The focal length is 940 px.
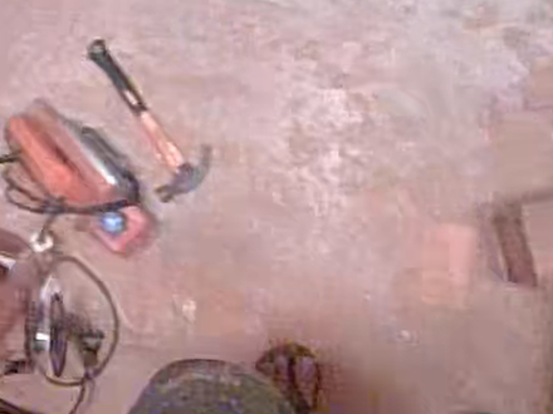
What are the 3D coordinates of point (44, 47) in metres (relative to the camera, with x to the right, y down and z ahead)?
(-0.386, -0.267, 1.536)

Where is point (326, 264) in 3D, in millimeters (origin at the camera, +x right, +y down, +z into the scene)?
(73, 90, 1495)

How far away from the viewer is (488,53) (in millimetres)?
1514

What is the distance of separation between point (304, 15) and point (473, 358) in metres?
0.59

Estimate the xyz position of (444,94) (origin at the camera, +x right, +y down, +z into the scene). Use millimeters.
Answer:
(253, -172, 1515)

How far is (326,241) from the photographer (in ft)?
4.92

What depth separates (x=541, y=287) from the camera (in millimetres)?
1376

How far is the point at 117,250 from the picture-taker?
57.19 inches

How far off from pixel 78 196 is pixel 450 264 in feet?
1.89

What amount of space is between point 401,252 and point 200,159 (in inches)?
13.57

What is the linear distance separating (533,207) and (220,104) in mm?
491

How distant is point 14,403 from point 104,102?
50.5cm

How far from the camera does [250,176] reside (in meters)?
1.50

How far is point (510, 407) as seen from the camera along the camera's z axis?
1.42 meters

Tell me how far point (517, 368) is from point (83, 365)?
25.31 inches

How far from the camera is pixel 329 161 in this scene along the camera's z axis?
1515 millimetres

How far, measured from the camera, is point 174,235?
148.0 centimetres

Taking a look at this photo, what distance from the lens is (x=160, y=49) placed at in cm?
153.2
